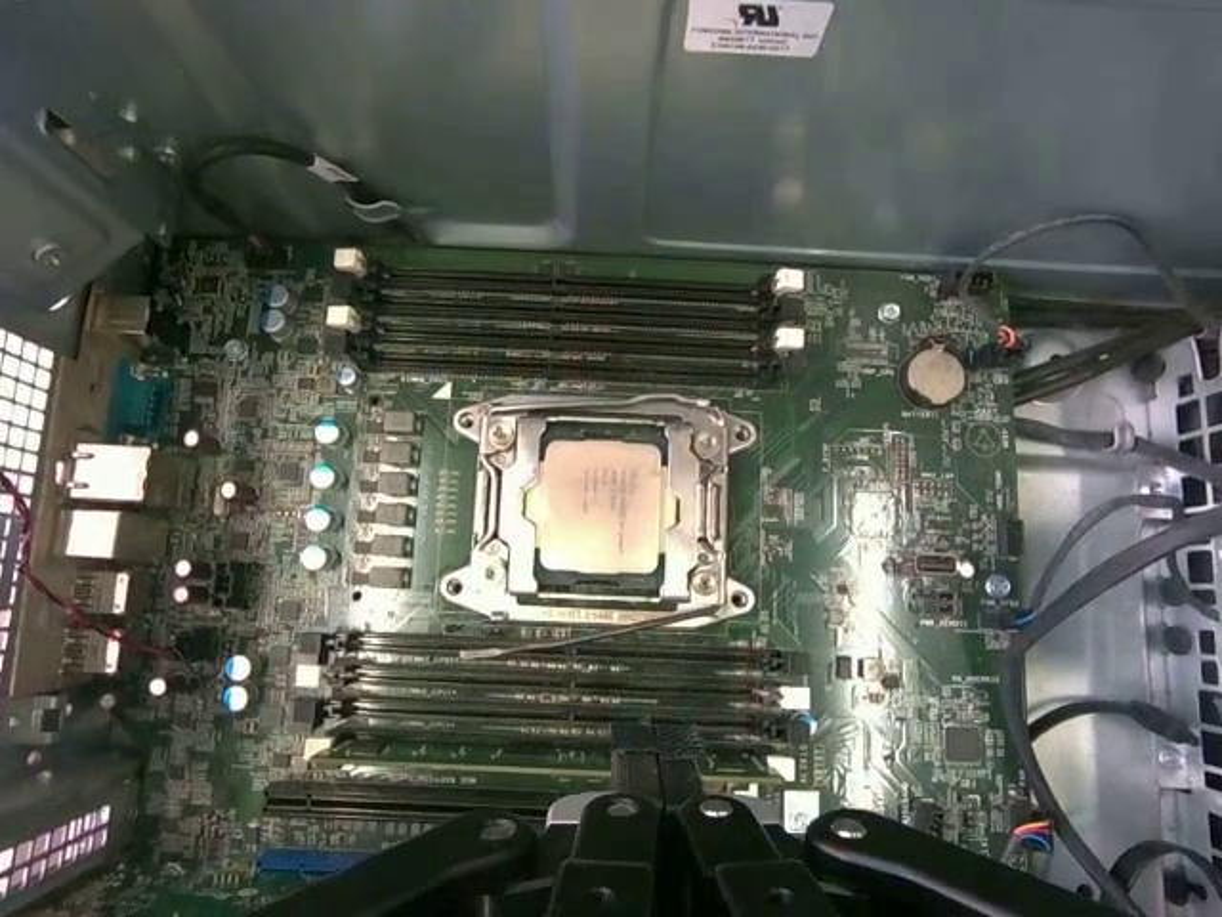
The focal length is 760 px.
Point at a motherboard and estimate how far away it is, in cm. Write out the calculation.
Pixel: (455, 463)
Endpoints: (143, 578), (1012, 582)
Apparent size = √((1012 - 143)² + (582 - 578)²) = 869 px
Physical size ≈ 29.0 cm
Distance = focal length × physical size / apparent size = 760 × 29.0 / 869 = 25.4 cm
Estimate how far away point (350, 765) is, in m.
0.24
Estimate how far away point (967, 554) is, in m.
0.26
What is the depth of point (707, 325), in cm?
26.7
